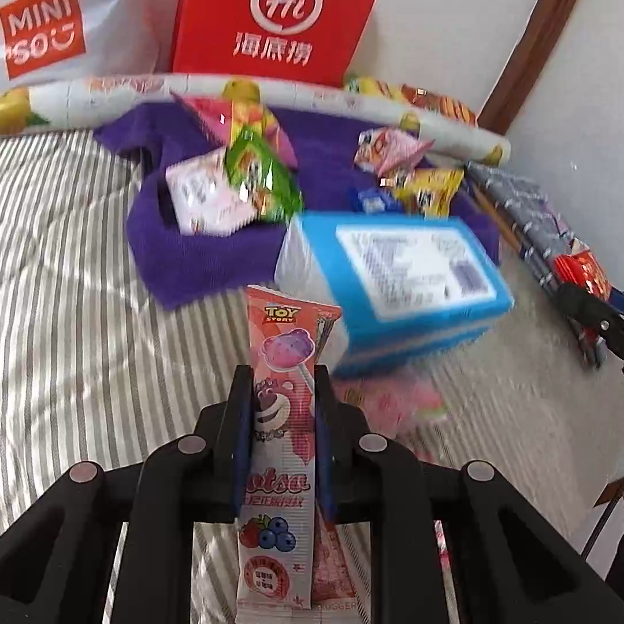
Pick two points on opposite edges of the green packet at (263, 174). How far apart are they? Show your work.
Actual size ~ 3.8 cm
Endpoints: (238, 193), (281, 162)
Size in pixels = sqrt((281 - 238)**2 + (193 - 162)**2) = 53 px
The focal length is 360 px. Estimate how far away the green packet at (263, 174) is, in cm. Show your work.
Distance from the camera = focal length * actual size / size in pixels = 360 * 3.8 / 53 = 25.8 cm
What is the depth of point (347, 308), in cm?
17.5
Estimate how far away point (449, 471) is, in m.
0.071
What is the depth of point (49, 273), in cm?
20.5
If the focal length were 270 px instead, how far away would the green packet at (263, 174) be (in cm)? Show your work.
Distance from the camera = focal length * actual size / size in pixels = 270 * 3.8 / 53 = 19.4 cm
